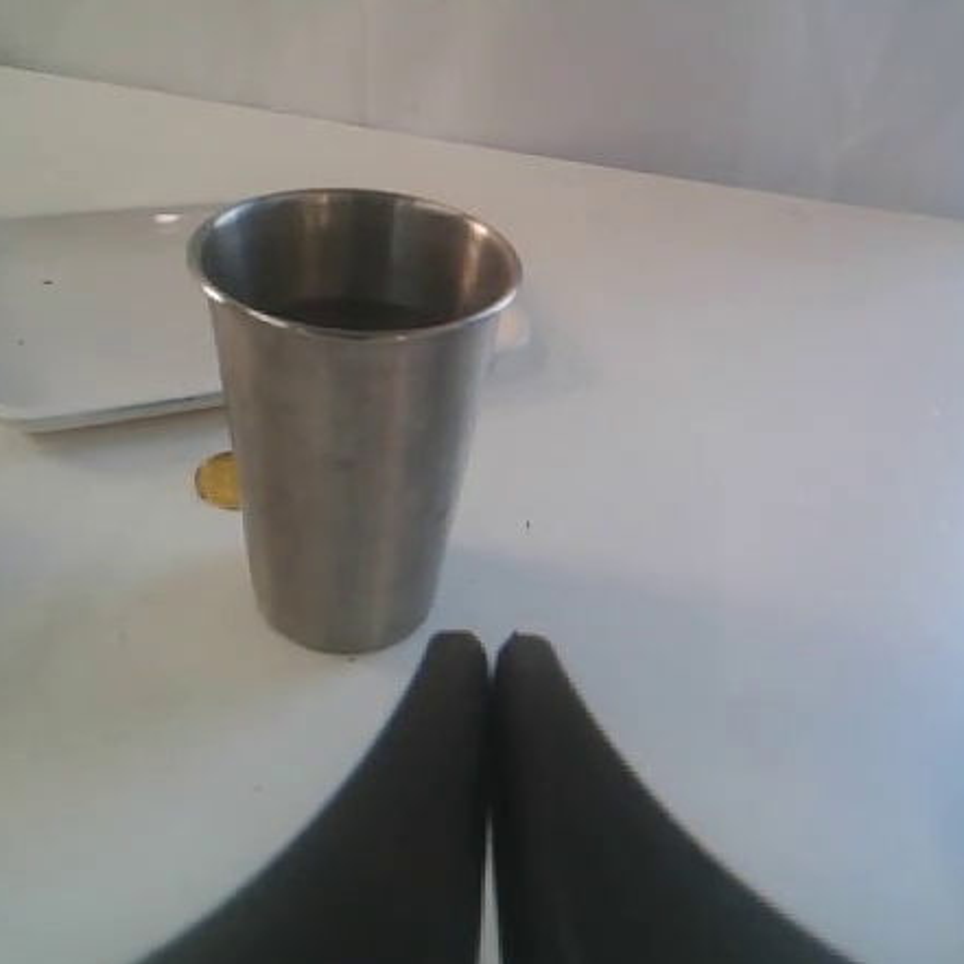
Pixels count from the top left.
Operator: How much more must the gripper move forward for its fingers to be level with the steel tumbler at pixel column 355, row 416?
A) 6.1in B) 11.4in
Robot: A
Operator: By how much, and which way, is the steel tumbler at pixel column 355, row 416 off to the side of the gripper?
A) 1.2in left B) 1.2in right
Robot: A
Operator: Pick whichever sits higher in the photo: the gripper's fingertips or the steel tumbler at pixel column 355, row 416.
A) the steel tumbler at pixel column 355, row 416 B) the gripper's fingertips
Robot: A
